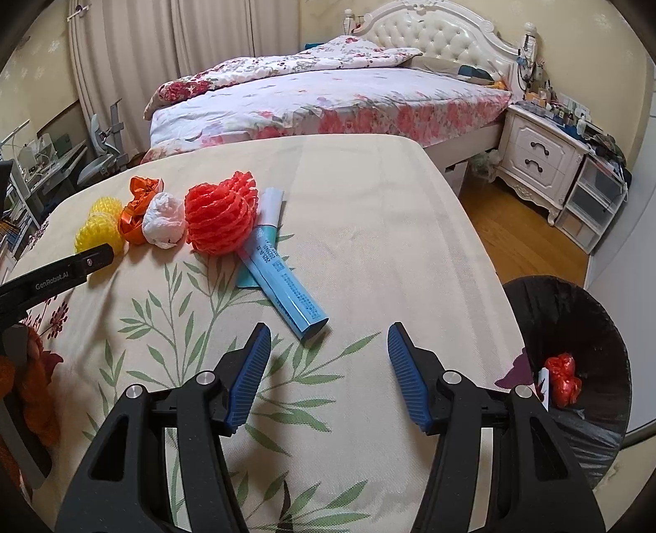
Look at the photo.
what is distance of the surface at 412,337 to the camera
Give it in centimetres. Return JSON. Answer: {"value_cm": 12.8}
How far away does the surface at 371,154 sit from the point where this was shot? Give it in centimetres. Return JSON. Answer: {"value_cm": 26.4}
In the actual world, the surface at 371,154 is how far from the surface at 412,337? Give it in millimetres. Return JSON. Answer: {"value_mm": 213}
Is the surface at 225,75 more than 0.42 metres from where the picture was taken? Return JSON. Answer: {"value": true}
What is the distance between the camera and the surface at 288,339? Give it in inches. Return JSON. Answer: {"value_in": 5.2}
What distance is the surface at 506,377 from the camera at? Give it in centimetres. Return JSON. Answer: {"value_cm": 10.4}
